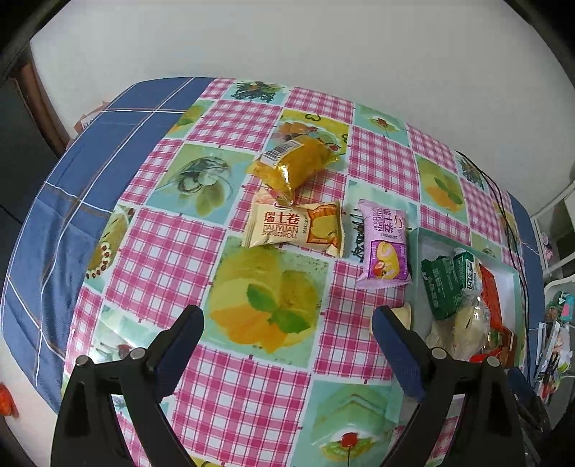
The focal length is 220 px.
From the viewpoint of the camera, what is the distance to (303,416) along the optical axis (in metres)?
0.170

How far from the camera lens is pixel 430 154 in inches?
13.35

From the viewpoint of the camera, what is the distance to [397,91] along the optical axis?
314mm

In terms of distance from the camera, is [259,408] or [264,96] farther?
[264,96]

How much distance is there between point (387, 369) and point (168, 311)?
24.1cm

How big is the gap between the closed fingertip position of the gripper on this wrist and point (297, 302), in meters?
0.091

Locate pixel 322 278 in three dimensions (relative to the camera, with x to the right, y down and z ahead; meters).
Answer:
(0.038, 0.033, 0.231)

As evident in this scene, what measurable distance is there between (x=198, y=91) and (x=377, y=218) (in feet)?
1.362

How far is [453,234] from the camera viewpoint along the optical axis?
0.923 ft

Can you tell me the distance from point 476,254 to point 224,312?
1.157ft

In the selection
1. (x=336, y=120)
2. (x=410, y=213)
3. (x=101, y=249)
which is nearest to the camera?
(x=101, y=249)

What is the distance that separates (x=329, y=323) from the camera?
21.3 centimetres

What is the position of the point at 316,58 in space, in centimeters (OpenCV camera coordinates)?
(5.7, -35.8, 30.4)

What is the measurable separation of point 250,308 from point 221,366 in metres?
0.066

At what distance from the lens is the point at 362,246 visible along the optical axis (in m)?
0.251

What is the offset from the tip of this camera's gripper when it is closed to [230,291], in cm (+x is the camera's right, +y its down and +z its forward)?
(-5.6, 1.0, 8.3)

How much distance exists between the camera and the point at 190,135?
0.950ft

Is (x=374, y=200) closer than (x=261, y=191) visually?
No

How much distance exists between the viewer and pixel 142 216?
0.759 feet

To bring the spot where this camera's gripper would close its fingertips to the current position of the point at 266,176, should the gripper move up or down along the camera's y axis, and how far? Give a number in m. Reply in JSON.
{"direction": "up", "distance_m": 0.110}

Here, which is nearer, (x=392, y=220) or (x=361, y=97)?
(x=392, y=220)

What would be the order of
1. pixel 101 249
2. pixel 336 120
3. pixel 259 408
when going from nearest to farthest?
pixel 259 408, pixel 101 249, pixel 336 120

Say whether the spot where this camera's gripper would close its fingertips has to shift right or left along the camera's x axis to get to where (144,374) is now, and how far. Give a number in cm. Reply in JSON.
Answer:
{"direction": "left", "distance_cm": 5.0}

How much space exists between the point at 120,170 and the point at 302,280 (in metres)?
0.313

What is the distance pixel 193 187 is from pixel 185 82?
1.117 ft

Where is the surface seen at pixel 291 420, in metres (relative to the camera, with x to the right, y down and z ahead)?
(0.005, 0.170, 0.167)

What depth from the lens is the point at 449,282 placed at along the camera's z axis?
214 mm
